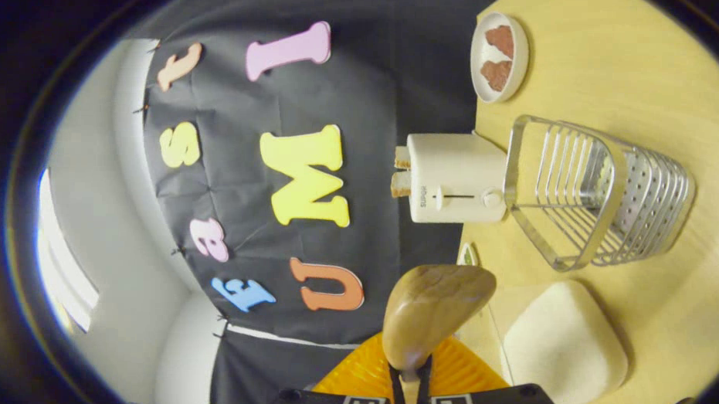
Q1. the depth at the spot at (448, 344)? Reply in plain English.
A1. Roughly 0.101m from the viewpoint.

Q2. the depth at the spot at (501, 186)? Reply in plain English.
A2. Roughly 0.325m from the viewpoint.

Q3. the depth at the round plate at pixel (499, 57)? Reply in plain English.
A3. Roughly 0.331m from the viewpoint.

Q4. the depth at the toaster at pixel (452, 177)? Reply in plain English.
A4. Roughly 0.336m from the viewpoint.

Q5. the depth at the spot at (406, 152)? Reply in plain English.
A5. Roughly 0.446m from the viewpoint.

